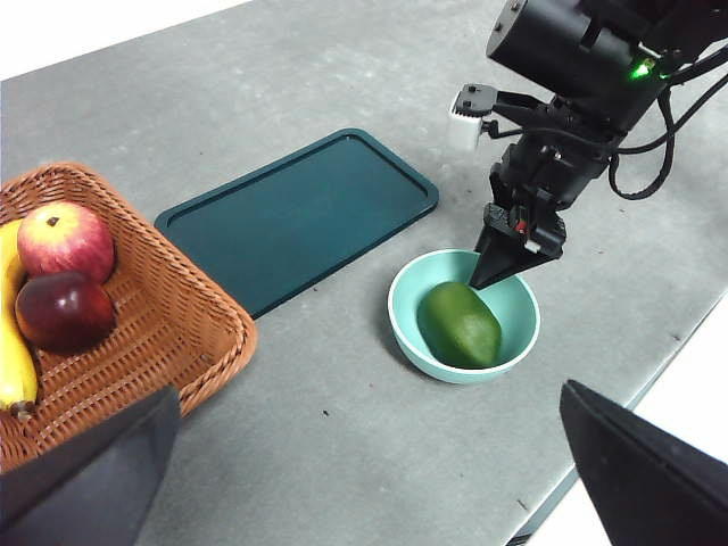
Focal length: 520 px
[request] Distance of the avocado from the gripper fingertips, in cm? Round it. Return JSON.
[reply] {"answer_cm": 30}
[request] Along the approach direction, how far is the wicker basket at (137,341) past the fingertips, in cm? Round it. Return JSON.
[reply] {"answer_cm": 28}
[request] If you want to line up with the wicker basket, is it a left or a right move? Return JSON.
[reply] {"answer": "left"}
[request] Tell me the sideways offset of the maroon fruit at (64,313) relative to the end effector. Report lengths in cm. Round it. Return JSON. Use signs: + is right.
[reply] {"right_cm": -23}
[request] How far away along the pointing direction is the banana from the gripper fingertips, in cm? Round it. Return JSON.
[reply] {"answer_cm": 22}
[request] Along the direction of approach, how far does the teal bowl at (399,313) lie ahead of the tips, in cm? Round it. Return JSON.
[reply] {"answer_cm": 29}
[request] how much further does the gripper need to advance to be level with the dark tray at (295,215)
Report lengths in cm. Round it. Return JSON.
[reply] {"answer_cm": 41}
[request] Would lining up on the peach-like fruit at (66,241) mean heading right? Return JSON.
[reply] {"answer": false}
